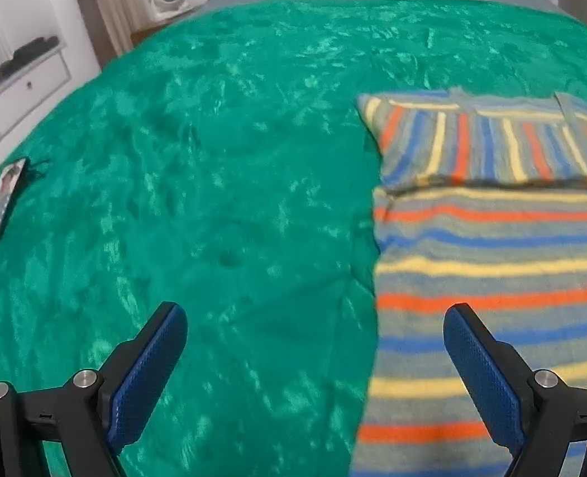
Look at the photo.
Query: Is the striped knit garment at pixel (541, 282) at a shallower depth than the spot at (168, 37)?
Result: yes
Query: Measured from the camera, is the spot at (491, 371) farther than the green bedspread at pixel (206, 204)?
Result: no
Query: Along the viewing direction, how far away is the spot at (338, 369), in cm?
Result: Seen from the camera, the spot at (338, 369) lies at a depth of 18.9 cm.
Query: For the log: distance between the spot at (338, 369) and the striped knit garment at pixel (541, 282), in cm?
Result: The spot at (338, 369) and the striped knit garment at pixel (541, 282) sit about 14.7 cm from each other.
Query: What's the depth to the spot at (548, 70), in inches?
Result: From the viewpoint of this photo, the spot at (548, 70) is 15.4 in away.
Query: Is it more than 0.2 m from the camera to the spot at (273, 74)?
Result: yes
